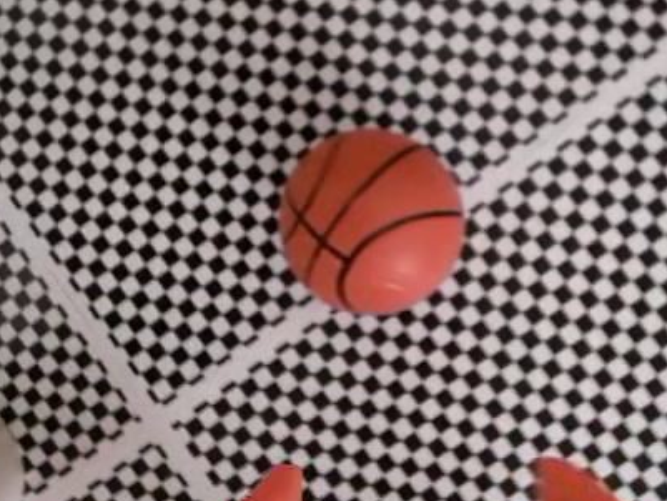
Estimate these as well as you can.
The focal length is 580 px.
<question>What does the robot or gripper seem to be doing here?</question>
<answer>It seems to be reaching toward the ball, perhaps to pick it up.</answer>
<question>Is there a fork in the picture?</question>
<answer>No, there is no fork in the picture.</answer>
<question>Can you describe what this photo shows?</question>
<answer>An orange-red ball with black curved lines, like a toy basketball, rests on a black and white checkered surface. Pale bands cross the checkered pattern, and two orange-red gripper tips show at the bottom edge.</answer>
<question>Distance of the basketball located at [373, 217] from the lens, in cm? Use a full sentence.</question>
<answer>In this image, the depth of the basketball located at [373, 217] is roughly 17.0 cm.</answer>
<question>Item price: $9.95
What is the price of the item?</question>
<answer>The item's price is $9.95.</answer>
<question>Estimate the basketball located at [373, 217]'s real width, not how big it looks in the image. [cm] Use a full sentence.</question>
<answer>The real-world width of the basketball located at [373, 217] is close to 5.8 cm.</answer>
